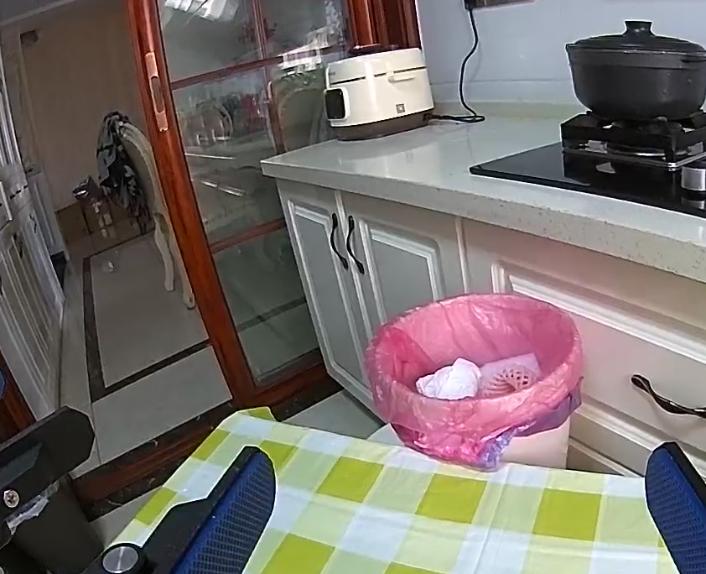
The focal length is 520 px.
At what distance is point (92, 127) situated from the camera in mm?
4766

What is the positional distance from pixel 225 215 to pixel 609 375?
122.8cm

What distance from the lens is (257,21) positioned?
1.41 m

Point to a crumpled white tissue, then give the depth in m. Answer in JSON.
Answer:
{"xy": [449, 382], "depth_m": 0.603}

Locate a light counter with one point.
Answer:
(423, 165)

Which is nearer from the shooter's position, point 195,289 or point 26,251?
point 195,289

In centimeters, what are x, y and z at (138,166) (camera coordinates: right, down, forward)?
(-113.2, -61.9, 248.1)

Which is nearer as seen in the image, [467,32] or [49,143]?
[467,32]

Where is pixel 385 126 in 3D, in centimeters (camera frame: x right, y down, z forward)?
(7.2, -41.2, 128.6)

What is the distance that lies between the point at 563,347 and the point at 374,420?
1.06m

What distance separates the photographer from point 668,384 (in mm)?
505

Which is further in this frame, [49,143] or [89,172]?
[89,172]

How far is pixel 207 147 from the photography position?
1.45 m

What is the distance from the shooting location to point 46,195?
4422 millimetres

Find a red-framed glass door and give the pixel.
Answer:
[189, 97]

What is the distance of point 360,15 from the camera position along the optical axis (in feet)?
4.90

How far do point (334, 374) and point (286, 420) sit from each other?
0.828ft

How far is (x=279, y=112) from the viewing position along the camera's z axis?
60.37 inches

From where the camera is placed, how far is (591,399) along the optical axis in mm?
635

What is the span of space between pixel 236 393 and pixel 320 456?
114.5cm
